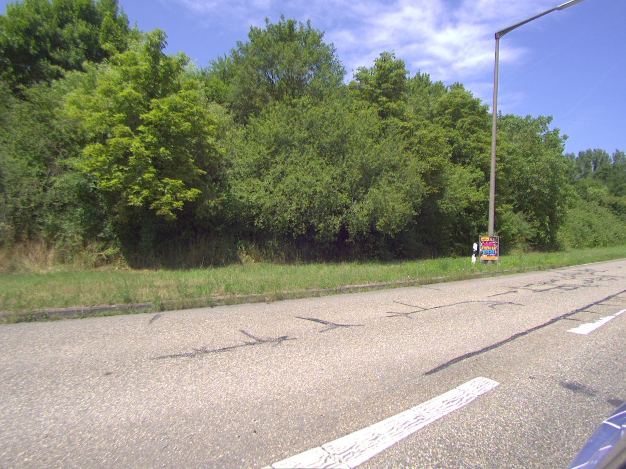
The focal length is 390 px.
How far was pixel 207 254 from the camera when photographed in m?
14.0

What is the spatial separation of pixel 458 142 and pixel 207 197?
15.5 meters

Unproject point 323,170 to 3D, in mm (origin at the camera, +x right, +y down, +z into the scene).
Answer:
(390, -2220, 14113)

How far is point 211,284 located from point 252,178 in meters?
7.16

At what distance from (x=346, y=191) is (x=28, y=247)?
10485 mm

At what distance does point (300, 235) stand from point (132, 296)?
10.5 m

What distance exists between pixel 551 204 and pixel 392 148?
20.4 meters

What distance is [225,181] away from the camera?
48.1 ft

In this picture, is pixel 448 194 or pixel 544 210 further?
pixel 544 210

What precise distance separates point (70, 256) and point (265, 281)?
755 centimetres

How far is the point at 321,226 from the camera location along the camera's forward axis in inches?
547

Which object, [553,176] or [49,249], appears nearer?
[49,249]

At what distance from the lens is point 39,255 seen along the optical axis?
471 inches

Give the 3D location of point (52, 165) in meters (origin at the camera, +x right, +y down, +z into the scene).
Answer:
(-9.72, -2.47, 14.26)

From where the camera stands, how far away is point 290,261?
51.9 ft

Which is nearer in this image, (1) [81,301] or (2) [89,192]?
(1) [81,301]

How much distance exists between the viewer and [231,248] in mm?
14721

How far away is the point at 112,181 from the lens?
36.7 feet

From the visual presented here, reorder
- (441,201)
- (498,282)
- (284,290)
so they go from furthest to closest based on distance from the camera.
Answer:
(441,201) → (498,282) → (284,290)

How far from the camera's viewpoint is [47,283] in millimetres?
8288

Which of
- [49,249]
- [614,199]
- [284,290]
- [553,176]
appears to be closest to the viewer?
[284,290]

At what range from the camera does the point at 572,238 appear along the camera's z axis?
38.2 meters

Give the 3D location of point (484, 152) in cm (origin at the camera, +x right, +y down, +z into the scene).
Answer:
(978, -450, 2228)
